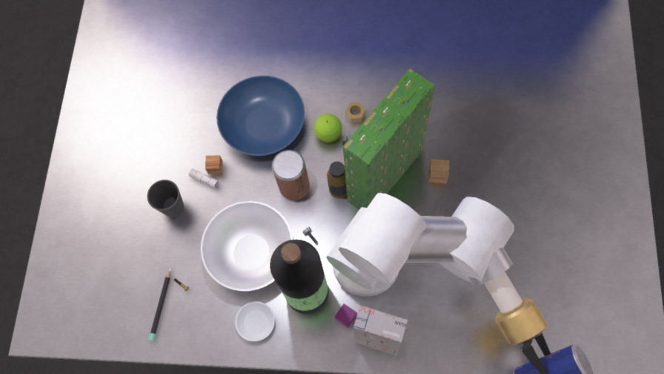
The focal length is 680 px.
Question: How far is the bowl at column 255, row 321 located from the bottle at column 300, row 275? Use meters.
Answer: 0.28 m

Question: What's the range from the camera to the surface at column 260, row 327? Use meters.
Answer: 1.35 m

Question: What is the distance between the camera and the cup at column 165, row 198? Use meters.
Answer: 1.44 m

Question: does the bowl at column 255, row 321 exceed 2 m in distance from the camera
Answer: nope

